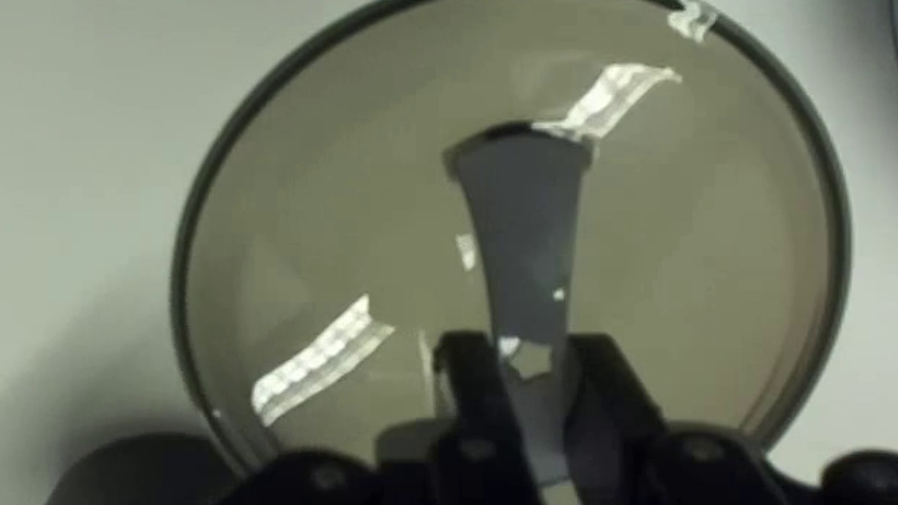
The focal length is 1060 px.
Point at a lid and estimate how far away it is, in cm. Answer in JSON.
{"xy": [518, 56], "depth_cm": 16.9}
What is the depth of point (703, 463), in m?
0.124
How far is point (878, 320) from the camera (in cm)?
35.6
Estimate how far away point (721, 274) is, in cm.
18.1
